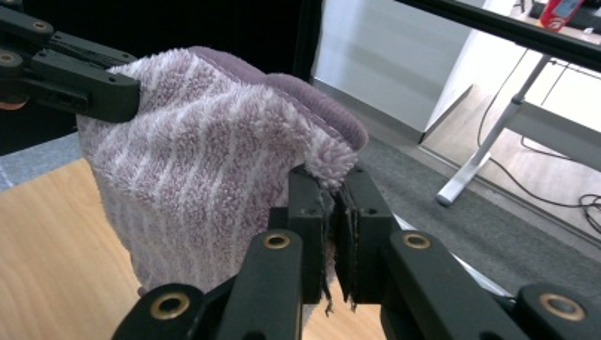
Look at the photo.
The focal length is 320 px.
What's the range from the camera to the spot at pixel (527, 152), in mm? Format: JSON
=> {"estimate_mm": 1832}
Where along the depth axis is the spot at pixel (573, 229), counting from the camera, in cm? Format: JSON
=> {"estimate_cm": 145.4}
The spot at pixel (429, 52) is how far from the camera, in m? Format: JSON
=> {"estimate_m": 1.461}
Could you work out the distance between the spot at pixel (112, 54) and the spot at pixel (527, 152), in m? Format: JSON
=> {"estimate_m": 2.169}
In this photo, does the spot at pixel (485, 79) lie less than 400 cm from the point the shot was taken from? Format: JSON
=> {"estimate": true}
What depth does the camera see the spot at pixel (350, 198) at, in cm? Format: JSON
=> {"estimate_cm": 8.7}
